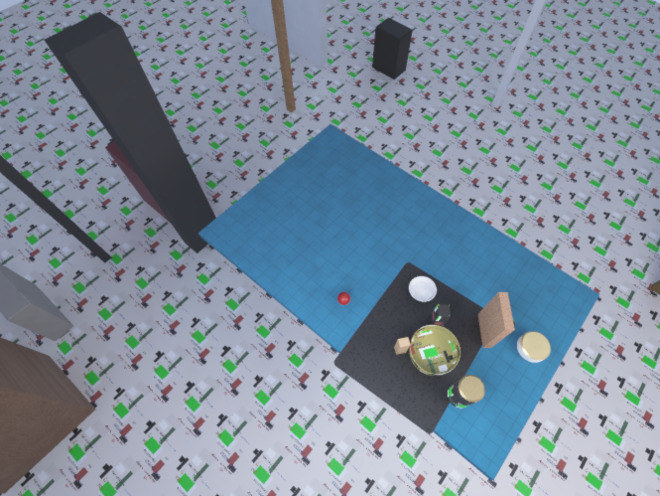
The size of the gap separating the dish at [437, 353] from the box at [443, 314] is 0.4 inches.
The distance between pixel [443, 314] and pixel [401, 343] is 5.6 inches.
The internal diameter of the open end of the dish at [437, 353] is 5.4 inches.
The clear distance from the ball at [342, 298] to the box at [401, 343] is 7.3 inches.
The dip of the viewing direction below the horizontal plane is 60 deg.
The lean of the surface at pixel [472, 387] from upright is 90 deg.
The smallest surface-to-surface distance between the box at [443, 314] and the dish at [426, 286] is 1.6 inches.
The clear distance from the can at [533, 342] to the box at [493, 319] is 3.0 inches.
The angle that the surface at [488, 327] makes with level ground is 90 deg.
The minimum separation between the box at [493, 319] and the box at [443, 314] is 4.5 inches.
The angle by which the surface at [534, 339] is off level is 0 deg.
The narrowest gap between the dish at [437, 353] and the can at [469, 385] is 1.2 inches.
